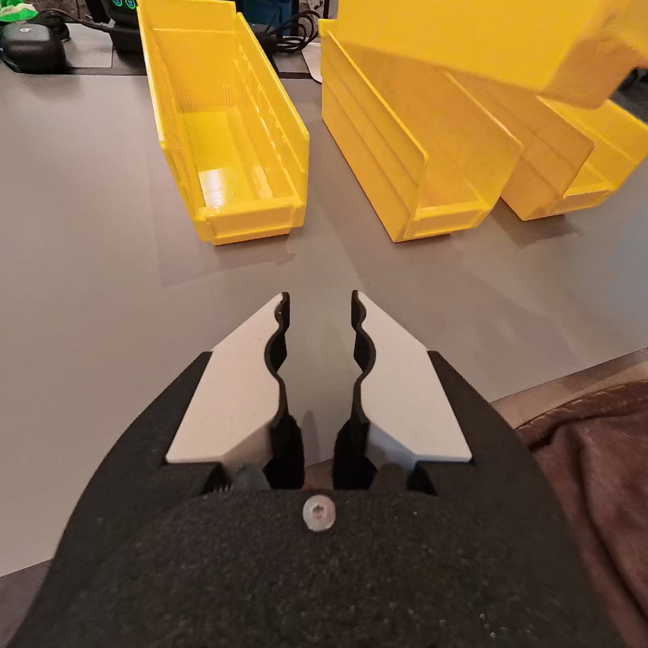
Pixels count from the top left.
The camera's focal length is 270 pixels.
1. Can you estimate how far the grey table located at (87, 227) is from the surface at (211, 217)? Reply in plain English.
Roughly 14.2 cm in a straight line.
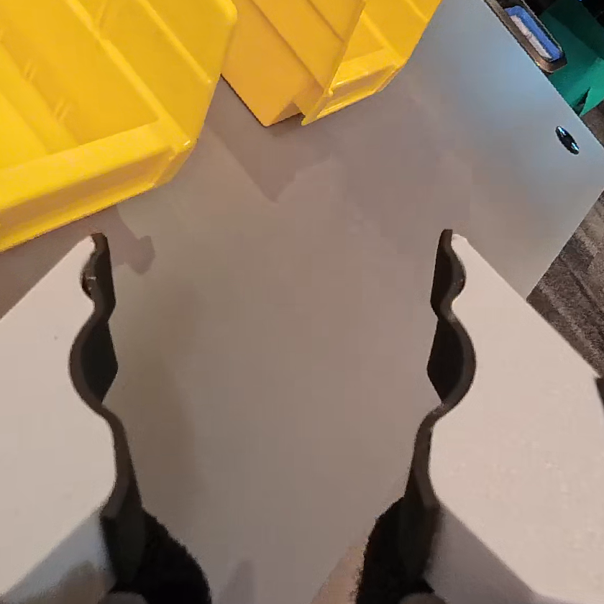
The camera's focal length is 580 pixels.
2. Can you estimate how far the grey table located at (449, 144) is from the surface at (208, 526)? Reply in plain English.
Roughly 35.6 cm in a straight line.
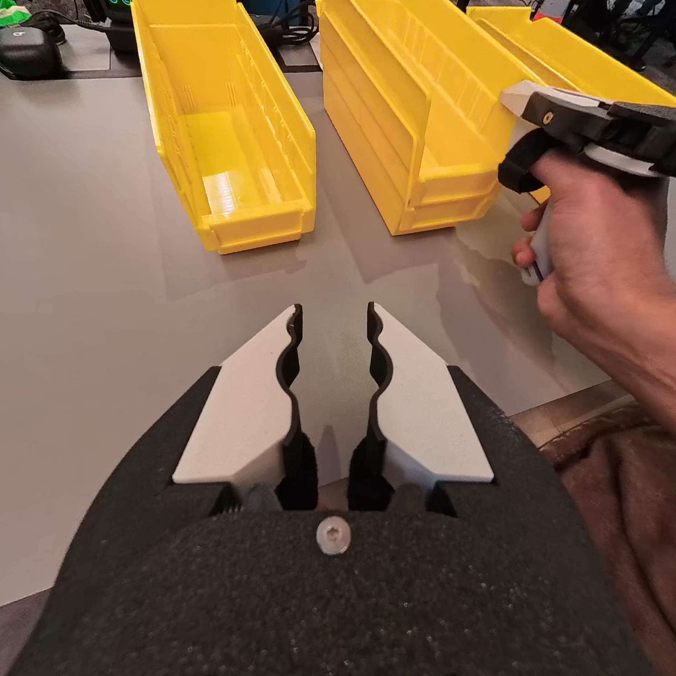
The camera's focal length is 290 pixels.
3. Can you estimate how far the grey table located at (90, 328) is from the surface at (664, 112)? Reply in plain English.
Roughly 39.4 cm in a straight line.
